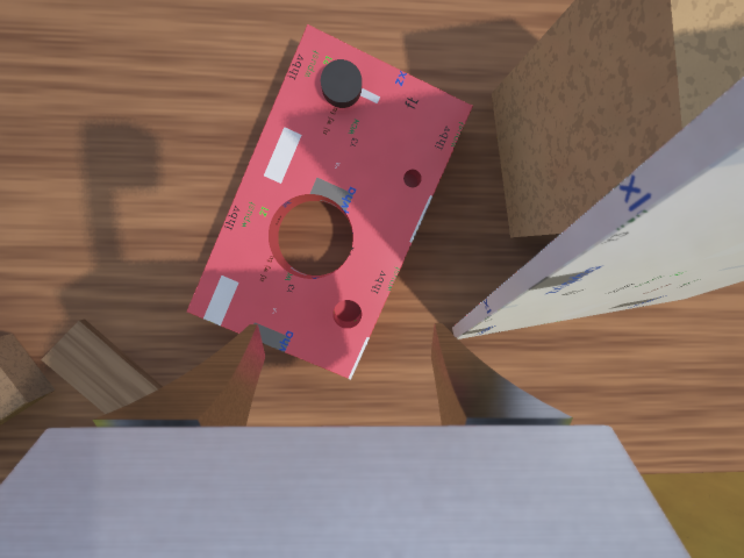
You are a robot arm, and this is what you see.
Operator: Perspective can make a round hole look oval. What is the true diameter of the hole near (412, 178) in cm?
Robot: 1 centimetre.
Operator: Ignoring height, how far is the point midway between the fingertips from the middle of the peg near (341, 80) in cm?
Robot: 13 centimetres.
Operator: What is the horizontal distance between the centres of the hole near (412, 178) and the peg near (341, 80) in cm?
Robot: 6 centimetres.
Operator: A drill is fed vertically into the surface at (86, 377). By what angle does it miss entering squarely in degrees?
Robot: 0°.
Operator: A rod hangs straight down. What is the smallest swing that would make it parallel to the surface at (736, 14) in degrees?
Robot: 90°.
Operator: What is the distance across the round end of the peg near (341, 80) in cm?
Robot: 2 centimetres.
